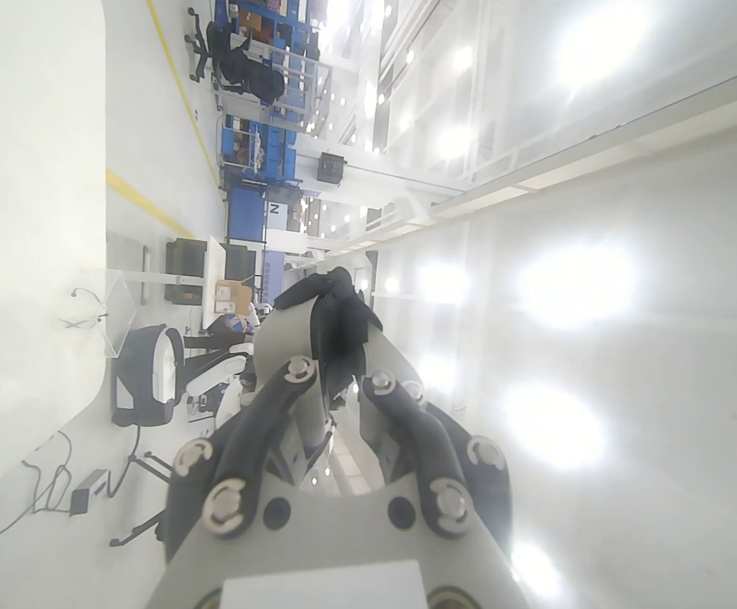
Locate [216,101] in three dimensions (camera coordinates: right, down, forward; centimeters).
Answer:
(-254.3, -335.8, 465.1)

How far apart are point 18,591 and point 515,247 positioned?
4684mm

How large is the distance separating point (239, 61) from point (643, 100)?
4.605m

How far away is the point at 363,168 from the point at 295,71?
2.209 metres

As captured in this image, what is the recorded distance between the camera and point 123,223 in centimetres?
182.8

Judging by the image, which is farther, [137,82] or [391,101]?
[391,101]

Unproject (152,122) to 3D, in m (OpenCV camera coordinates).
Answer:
(-1.761, -1.472, 2.228)

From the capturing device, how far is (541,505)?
11.156 feet

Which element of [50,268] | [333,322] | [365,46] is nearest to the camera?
[333,322]

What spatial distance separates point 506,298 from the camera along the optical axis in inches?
151.89

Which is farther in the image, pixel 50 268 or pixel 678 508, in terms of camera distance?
pixel 678 508

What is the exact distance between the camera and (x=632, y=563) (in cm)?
274.0

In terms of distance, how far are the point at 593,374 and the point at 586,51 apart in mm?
3420

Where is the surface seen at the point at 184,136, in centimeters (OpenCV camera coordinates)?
(-209.1, -189.1, 313.6)

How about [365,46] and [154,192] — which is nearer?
[154,192]

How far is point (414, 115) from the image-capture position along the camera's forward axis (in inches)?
219.77

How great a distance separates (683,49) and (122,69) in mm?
4454

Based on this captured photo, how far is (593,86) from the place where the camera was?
3.278m

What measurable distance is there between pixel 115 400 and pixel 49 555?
81.9cm

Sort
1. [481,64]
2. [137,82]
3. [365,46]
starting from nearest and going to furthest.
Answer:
[137,82], [481,64], [365,46]

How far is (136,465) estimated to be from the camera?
85.63 inches

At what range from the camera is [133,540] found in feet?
7.166

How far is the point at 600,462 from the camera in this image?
116.58 inches
